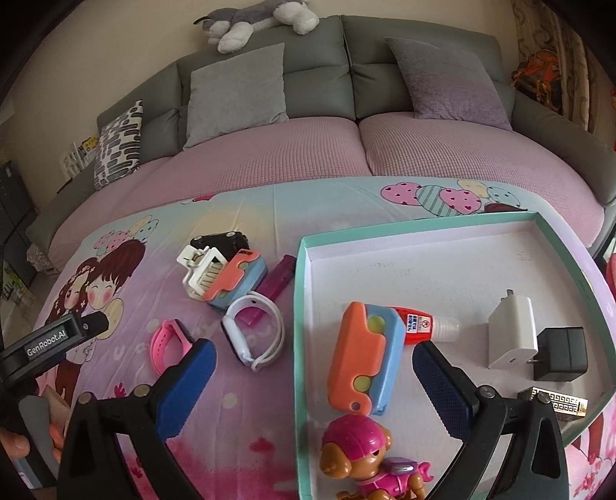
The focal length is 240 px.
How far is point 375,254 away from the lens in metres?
0.221

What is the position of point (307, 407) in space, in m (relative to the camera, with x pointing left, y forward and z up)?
(0.003, 0.141, -0.091)

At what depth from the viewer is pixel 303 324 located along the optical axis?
17.0cm

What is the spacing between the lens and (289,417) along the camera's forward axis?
142mm

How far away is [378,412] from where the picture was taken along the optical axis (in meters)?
0.121

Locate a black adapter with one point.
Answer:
(562,352)

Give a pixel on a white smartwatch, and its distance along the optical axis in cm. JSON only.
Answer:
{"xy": [254, 331], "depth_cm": 19.4}

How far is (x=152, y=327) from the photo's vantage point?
21.2cm

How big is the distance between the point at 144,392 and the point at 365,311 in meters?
0.123

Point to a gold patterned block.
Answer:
(558, 404)

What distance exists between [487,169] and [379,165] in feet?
0.744

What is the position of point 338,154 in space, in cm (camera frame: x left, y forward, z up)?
(-5.3, 44.0, 24.1)

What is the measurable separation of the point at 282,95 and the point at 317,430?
0.884m

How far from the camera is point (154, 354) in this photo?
178 millimetres

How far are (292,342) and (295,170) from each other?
339 mm

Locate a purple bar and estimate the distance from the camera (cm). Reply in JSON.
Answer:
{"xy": [273, 289], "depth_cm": 21.1}

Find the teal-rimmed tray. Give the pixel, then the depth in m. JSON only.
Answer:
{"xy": [300, 308], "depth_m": 0.175}

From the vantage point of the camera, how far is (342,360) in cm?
13.4

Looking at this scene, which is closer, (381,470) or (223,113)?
(381,470)

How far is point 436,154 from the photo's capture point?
0.378 metres

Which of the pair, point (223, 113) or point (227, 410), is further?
point (223, 113)

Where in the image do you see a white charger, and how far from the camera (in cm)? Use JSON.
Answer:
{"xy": [512, 331], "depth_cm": 10.8}

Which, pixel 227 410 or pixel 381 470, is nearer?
pixel 381 470
